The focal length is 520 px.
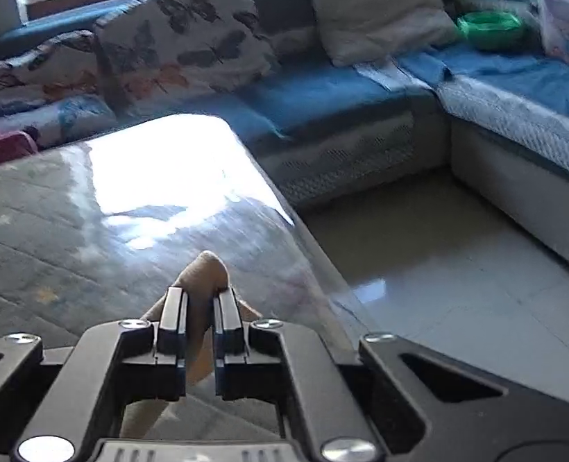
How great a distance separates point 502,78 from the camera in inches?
61.53

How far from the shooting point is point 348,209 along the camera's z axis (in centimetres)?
171.6

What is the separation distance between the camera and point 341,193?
1.67 metres

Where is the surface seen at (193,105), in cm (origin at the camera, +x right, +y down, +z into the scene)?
(-31.4, -43.9, 176.1)

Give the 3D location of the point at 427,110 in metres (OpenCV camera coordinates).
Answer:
(0.479, -0.383, 1.634)

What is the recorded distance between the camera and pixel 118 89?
179.5 cm

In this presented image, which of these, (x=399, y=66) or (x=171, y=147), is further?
(x=399, y=66)

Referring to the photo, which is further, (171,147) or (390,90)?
(390,90)

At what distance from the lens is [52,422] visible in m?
0.06

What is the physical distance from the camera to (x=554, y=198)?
4.202 ft

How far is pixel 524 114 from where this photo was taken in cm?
134.1

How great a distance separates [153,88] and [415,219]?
103.5 centimetres

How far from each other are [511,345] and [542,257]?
369mm

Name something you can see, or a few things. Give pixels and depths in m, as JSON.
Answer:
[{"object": "green bowl", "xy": [493, 29], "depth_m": 1.762}, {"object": "tiled floor", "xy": [475, 320], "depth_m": 1.226}, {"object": "blue corner sofa", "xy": [336, 91], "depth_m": 1.691}]

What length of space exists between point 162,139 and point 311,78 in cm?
132.0

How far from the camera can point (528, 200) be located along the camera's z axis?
54.71 inches

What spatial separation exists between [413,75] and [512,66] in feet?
1.21

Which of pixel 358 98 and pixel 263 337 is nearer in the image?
pixel 263 337
